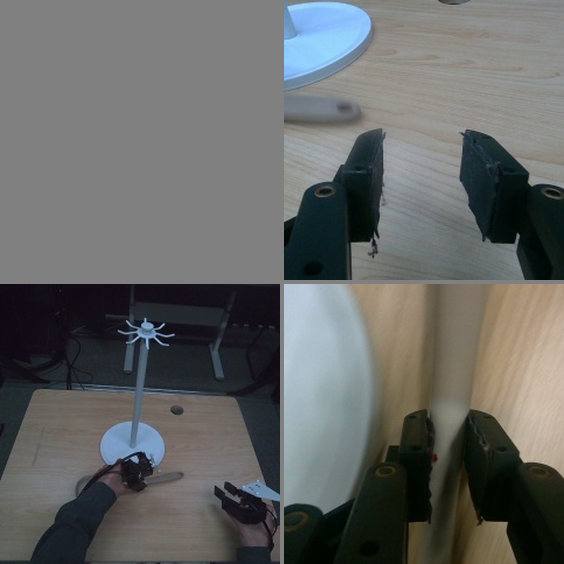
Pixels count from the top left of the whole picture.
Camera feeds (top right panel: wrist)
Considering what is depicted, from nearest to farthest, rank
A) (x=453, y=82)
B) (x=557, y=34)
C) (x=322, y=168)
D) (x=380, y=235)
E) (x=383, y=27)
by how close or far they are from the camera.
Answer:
(x=380, y=235) < (x=322, y=168) < (x=453, y=82) < (x=557, y=34) < (x=383, y=27)

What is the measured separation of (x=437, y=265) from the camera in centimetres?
14.0

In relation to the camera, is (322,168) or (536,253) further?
(322,168)

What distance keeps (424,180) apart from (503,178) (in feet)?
0.339

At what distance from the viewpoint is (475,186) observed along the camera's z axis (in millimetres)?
92

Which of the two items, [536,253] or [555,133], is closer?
[536,253]

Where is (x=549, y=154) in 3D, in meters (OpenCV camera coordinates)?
(0.088, 0.010, 0.189)

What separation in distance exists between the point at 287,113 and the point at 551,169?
0.211 m

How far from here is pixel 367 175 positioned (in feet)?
0.244

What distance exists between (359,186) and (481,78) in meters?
0.202

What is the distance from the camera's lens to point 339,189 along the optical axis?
7.2 centimetres

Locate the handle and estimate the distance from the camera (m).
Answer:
(291, 108), 0.208 m

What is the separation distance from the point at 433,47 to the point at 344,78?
0.355 feet

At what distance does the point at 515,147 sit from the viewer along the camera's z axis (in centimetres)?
19.3

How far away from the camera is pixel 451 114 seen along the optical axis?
21.6 cm

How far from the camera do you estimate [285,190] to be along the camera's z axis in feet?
0.556

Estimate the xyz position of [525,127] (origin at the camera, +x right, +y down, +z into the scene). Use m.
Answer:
(0.078, -0.009, 0.206)

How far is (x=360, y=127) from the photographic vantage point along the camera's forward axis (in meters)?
0.209
